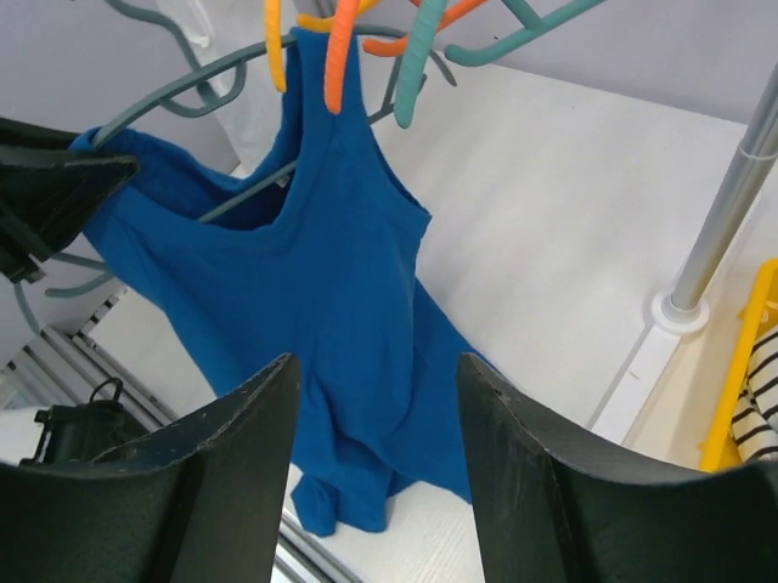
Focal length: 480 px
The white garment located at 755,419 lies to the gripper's right.
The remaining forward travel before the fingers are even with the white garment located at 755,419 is 104 millimeters.
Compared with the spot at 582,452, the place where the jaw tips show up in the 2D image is higher.
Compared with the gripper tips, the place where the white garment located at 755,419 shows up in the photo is lower.
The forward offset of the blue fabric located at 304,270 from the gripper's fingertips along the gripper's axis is 193 millimeters.
